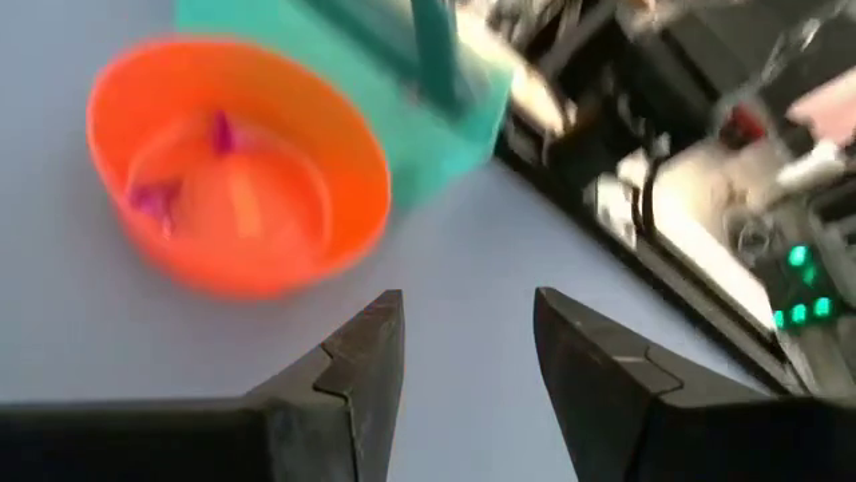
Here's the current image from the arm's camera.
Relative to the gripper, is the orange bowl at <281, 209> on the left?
yes
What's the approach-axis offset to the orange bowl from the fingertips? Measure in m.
0.113 metres
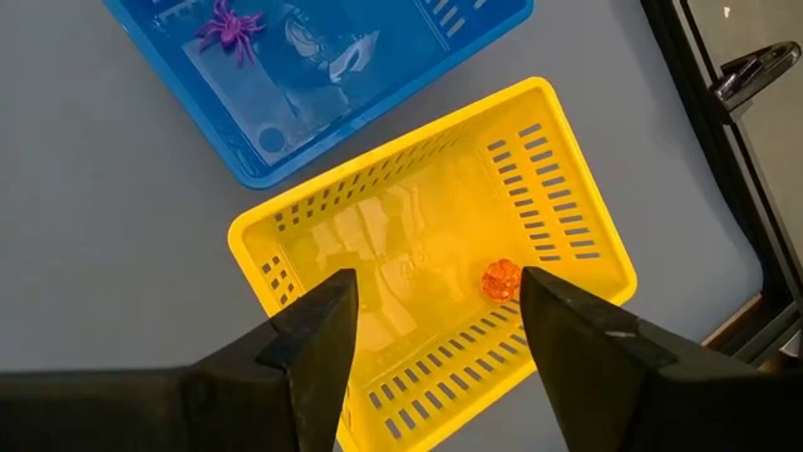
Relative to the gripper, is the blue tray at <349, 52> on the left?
yes
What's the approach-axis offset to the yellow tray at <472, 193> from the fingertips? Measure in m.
0.127 metres
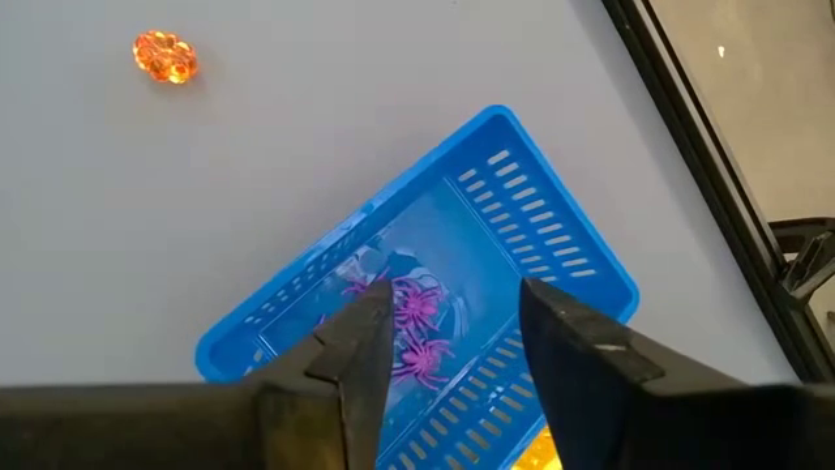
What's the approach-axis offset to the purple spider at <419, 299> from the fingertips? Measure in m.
0.093 metres
